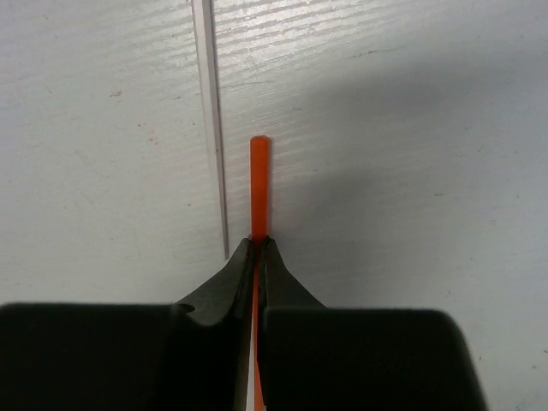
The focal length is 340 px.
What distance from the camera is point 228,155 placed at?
0.445 feet

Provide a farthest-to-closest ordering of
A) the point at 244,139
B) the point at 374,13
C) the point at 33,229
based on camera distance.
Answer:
the point at 33,229
the point at 244,139
the point at 374,13

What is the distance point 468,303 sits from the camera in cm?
14.7

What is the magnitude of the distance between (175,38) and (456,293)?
0.155 meters

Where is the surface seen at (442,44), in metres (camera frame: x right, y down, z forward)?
(0.056, -0.056, 0.111)

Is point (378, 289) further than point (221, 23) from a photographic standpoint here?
Yes

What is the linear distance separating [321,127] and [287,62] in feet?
0.086

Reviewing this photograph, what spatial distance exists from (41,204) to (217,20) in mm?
116

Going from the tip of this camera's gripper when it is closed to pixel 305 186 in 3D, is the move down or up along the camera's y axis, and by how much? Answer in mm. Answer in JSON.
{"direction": "up", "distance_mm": 26}

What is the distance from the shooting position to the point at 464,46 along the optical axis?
0.111 m

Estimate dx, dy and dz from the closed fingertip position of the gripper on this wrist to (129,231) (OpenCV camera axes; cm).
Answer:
(-6.1, -0.7, 0.6)

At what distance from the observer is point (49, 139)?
14.3cm

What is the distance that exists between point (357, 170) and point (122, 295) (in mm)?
131

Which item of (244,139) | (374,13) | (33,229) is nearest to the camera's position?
(374,13)

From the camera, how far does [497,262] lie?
13.8cm

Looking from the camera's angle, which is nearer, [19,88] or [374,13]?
[374,13]

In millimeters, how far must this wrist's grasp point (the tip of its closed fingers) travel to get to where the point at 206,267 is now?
28

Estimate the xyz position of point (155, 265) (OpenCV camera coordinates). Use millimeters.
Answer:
(-57, 26, 161)

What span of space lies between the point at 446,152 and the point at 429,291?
0.062 metres

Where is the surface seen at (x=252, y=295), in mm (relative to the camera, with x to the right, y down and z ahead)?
(-6, 22, 86)

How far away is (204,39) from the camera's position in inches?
4.73

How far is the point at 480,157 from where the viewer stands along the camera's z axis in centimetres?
12.4

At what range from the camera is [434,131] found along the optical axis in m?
0.122

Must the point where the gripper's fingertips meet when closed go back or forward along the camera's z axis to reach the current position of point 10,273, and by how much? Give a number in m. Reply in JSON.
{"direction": "forward", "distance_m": 0.025}

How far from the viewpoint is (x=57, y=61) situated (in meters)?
0.130

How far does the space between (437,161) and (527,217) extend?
0.043 meters

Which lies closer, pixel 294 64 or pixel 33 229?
pixel 294 64
